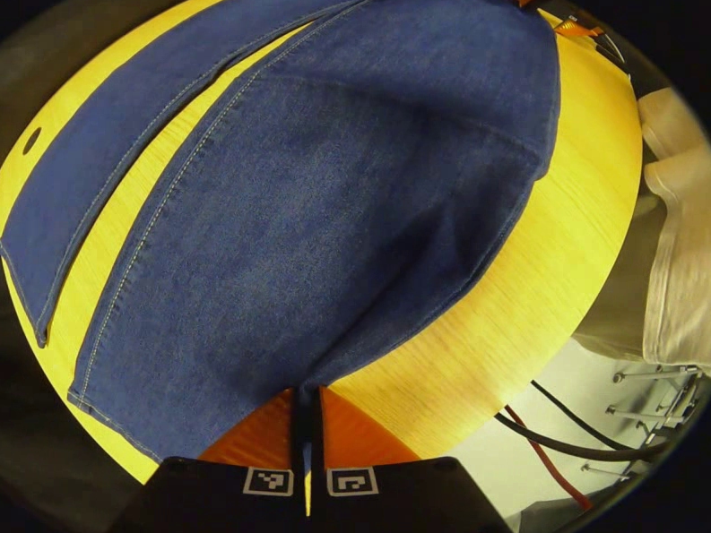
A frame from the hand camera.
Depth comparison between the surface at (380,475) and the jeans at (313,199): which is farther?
jeans at (313,199)
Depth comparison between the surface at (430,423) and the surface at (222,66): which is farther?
surface at (222,66)
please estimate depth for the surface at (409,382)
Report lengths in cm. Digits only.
13.2
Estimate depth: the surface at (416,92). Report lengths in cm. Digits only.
13.9
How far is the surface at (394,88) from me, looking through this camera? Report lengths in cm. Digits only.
14.0
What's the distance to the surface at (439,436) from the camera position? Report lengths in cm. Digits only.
13.0
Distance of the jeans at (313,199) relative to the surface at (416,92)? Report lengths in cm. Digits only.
9.9
